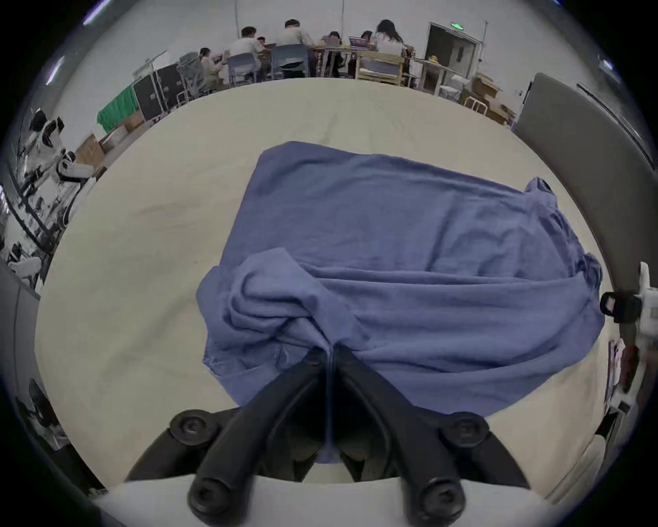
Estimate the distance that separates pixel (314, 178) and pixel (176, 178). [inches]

9 in

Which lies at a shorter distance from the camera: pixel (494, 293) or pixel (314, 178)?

Pixel (494, 293)

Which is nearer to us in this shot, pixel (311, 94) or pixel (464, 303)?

Pixel (464, 303)

